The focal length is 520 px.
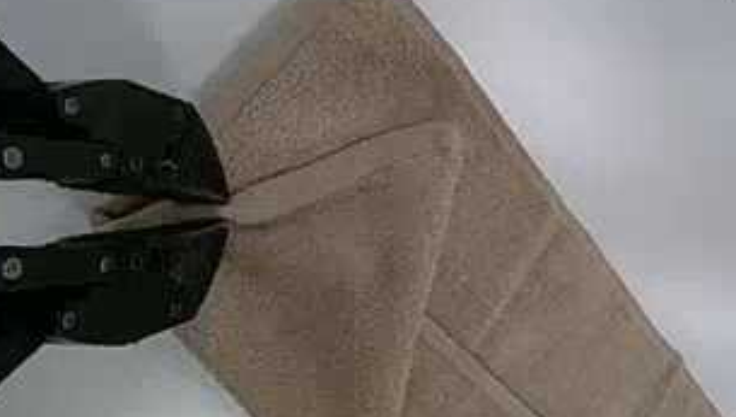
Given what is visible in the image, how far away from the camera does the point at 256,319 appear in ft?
0.736

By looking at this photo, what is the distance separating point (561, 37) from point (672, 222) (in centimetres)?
18.0

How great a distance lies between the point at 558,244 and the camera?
12.31 inches

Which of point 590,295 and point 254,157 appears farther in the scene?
point 590,295

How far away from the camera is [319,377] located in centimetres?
23.4

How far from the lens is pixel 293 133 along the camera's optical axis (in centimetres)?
22.2

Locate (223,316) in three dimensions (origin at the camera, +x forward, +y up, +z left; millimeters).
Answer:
(222, -45, 60)

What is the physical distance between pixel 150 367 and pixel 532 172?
0.214 metres

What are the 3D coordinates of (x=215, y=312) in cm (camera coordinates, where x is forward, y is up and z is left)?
(22.0, -4.3, 6.2)

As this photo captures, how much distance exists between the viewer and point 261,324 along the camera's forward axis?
225 millimetres

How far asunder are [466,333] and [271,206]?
5.28 inches

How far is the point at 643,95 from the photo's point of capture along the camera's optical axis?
1.116 ft

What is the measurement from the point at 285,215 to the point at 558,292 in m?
0.186

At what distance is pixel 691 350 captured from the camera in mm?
416

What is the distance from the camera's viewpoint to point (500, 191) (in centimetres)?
28.4

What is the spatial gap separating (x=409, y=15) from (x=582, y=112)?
0.137 meters

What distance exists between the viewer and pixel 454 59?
0.260 m

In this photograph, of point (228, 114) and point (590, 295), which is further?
point (590, 295)

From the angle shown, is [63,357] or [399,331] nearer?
[63,357]

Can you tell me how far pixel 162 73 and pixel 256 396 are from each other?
138 mm

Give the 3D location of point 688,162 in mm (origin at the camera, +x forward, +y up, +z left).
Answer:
(379, 35, -243)

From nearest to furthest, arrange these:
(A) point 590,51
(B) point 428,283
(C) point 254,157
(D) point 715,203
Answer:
(C) point 254,157 < (B) point 428,283 < (A) point 590,51 < (D) point 715,203

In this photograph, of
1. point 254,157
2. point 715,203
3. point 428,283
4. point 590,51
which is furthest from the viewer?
point 715,203
